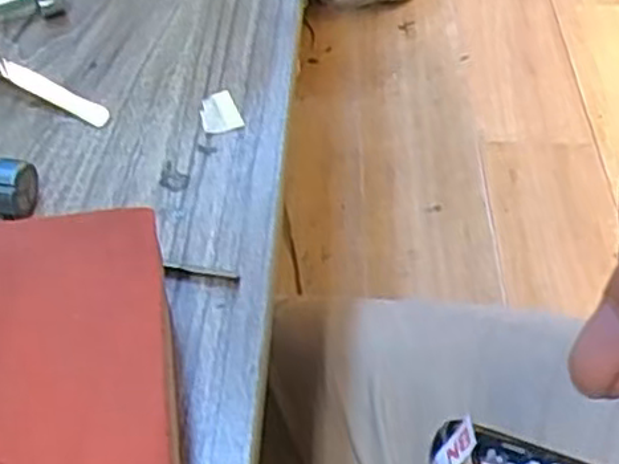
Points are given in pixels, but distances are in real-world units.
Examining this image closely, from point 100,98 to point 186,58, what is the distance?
0.036 meters

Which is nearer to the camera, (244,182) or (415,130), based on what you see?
(244,182)

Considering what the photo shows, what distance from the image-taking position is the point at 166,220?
0.268 metres

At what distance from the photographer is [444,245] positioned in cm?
131.0

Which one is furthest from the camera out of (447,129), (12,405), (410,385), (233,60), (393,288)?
(447,129)

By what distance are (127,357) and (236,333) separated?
0.173 ft

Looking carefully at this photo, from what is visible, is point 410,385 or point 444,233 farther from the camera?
point 444,233

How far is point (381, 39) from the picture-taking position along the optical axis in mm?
1631

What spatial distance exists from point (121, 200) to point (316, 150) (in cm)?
109.3

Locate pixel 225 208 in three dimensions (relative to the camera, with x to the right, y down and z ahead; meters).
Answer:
(-0.026, -0.007, 0.270)

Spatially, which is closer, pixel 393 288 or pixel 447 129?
pixel 393 288

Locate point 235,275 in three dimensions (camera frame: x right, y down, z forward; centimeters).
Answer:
(-2.2, 1.3, 25.3)

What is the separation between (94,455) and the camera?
174 mm

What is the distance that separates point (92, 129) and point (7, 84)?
0.128 ft

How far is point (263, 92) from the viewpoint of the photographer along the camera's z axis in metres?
0.309

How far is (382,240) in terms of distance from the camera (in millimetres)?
1295

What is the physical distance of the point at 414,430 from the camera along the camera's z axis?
1.333ft

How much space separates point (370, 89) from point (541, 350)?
3.739 ft

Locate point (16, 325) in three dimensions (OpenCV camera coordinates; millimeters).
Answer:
(-65, 21, 192)

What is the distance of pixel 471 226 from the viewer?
1328 mm

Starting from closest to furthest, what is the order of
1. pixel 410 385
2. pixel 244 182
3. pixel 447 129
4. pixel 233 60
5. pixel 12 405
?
pixel 12 405 < pixel 244 182 < pixel 233 60 < pixel 410 385 < pixel 447 129

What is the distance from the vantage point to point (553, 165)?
134.1 cm

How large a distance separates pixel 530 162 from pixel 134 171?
1135mm
